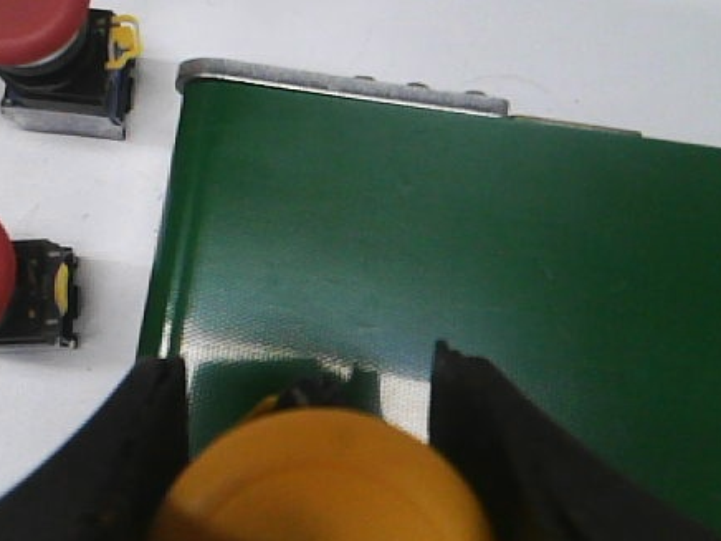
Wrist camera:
### Calculate the distance from the surface at (47, 272) to the surface at (341, 343).
a) 13.7 cm b) 8.4 cm
b)

### need distance the surface at (258, 123) to the surface at (359, 315)
a) 5.2 cm b) 7.6 cm
a)

### What is the distance between the camera and the surface at (258, 498)?
a) 68.9 cm b) 9.0 cm c) 17.7 cm d) 34.9 cm
b)

### Say the depth of the surface at (341, 343).
a) 12.0 cm b) 7.7 cm c) 18.7 cm
c)

### Where along the depth axis is the surface at (47, 272), counting from the camera?
a) 21.0 cm b) 32.9 cm c) 51.5 cm
a)

### Report the depth value at the surface at (275, 154).
a) 29.6 cm b) 19.1 cm c) 45.8 cm
b)

### What's the spatial distance between the surface at (275, 154) and the surface at (258, 498)?
a) 11.5 cm b) 1.6 cm c) 5.9 cm d) 3.0 cm
a)

### Need depth of the surface at (500, 196) from the camera.
a) 34.7 cm b) 19.5 cm
b)

